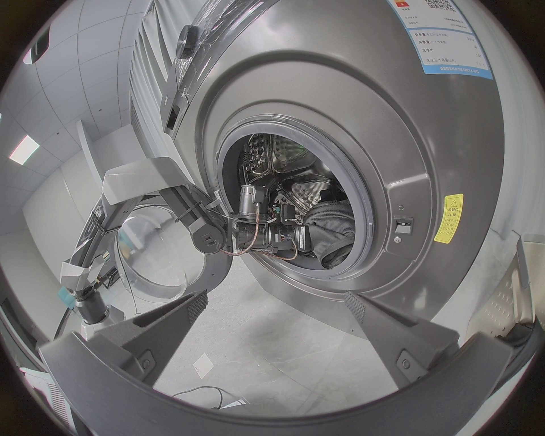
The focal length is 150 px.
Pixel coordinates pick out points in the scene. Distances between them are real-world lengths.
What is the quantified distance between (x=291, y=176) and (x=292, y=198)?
3.70 inches

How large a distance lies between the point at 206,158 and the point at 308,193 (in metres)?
0.400

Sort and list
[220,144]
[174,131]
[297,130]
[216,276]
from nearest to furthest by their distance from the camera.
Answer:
[297,130]
[220,144]
[174,131]
[216,276]

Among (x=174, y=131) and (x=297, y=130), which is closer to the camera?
(x=297, y=130)

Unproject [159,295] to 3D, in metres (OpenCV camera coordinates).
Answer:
(-0.373, 0.254, 0.376)

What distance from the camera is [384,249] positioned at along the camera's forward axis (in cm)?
15.8

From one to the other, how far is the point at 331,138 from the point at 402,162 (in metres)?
0.071

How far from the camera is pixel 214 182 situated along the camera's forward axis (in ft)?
1.161

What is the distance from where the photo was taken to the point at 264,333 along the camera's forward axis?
494mm

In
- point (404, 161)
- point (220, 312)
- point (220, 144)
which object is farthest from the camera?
point (220, 312)

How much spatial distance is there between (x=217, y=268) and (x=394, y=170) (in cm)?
47.7

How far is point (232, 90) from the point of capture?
0.514 feet

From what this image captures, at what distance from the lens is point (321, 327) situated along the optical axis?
44.0 centimetres

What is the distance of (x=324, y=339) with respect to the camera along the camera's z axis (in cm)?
39.9

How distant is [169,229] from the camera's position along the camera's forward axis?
329mm

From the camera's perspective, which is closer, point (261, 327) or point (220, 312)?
point (261, 327)

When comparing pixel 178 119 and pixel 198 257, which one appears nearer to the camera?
pixel 178 119

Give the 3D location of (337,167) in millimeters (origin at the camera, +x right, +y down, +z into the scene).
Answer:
(66, -52, 140)

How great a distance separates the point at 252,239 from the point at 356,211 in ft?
0.559

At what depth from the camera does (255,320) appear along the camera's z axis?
55.9 centimetres

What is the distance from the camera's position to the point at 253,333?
50.8cm

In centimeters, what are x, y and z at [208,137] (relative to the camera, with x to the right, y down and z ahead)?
(-12.7, -15.9, 25.5)
